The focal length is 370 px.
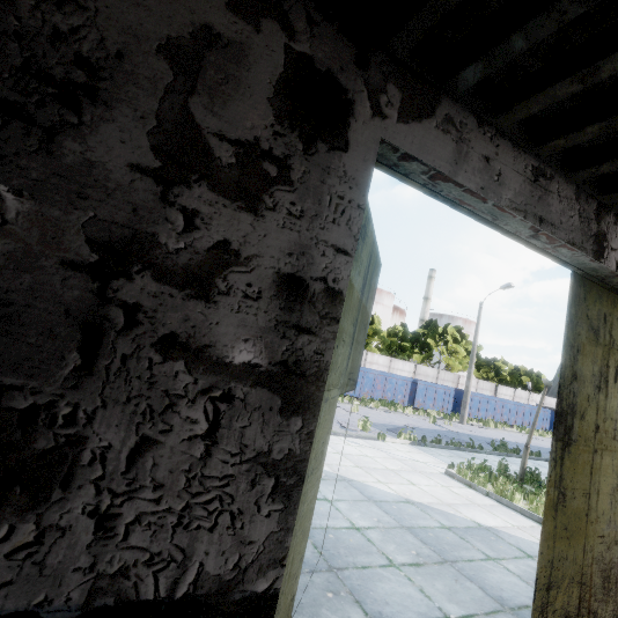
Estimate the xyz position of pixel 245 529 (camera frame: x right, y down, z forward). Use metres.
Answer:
(-0.31, 1.12, 1.97)

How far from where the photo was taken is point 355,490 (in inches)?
309

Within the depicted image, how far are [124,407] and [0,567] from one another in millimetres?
697

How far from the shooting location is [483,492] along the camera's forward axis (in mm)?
9553

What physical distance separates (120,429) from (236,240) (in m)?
1.03

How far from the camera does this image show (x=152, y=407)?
1.79 m

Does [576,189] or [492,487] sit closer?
[576,189]

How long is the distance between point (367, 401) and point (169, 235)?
78.1 feet

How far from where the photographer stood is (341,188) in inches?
87.2

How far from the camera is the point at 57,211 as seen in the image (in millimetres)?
1634

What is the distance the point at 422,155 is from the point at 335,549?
522cm

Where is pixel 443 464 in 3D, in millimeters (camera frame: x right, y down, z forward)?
(4400, 5002, 12005)

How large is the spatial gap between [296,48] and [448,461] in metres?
13.5

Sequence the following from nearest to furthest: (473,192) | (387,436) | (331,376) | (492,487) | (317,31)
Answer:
(317,31)
(473,192)
(331,376)
(492,487)
(387,436)

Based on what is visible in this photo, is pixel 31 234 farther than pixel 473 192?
No

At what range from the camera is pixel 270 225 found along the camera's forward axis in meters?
2.03

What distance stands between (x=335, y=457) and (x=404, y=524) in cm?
352

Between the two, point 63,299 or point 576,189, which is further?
point 576,189

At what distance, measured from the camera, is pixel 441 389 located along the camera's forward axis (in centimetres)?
2902

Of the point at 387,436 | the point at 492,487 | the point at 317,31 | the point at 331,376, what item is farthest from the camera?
the point at 387,436

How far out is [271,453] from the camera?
2.03 m

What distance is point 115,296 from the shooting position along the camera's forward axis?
5.66ft

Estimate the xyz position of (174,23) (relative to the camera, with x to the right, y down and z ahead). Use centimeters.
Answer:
(-67, -143, 182)
